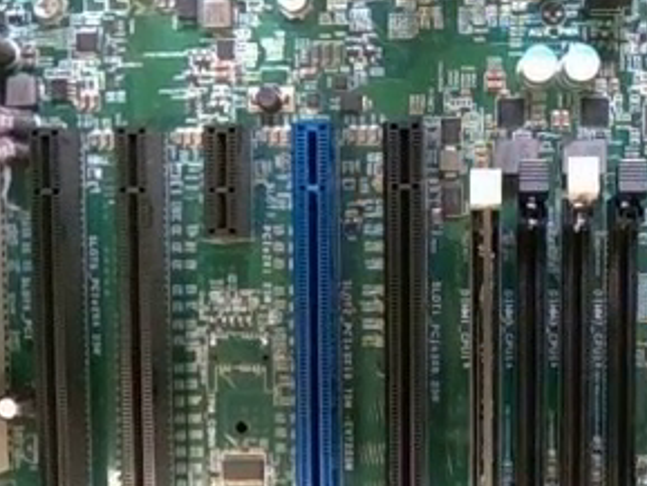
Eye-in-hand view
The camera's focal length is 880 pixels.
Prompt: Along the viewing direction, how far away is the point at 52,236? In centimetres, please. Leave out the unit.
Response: 20.7

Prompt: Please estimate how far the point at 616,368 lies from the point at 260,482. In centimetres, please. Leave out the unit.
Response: 8.6

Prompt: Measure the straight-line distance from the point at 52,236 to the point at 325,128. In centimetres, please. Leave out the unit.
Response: 6.6

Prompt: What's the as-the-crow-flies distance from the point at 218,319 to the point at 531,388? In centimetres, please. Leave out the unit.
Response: 7.4

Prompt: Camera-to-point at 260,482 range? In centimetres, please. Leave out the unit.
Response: 20.5

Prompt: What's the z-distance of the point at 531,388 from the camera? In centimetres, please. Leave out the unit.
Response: 19.3

